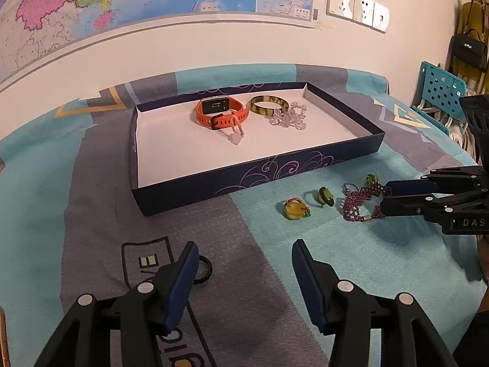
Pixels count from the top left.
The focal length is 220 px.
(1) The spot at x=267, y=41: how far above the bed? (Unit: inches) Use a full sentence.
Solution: Measured up from the bed, the spot at x=267, y=41 is at 4 inches.
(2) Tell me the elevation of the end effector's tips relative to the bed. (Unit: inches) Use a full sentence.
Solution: The tool tip's height over the bed is 1 inch.
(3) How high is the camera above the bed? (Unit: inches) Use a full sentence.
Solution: The camera is 6 inches above the bed.
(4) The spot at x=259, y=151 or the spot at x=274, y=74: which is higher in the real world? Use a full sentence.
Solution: Of the spot at x=259, y=151 and the spot at x=274, y=74, the spot at x=274, y=74 is higher.
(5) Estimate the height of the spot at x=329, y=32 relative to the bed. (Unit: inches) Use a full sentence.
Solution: Measured up from the bed, the spot at x=329, y=32 is at 5 inches.
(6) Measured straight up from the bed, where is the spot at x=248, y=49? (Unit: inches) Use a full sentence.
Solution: The spot at x=248, y=49 is 3 inches above the bed.
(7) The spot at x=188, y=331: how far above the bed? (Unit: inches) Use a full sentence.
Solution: Relative to the bed, the height of the spot at x=188, y=331 is 0 inches.
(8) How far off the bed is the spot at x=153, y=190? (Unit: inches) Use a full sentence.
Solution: Relative to the bed, the height of the spot at x=153, y=190 is 1 inch.
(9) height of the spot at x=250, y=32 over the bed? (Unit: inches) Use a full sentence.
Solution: Measured up from the bed, the spot at x=250, y=32 is at 4 inches.
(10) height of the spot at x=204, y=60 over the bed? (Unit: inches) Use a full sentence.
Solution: The spot at x=204, y=60 is 2 inches above the bed.
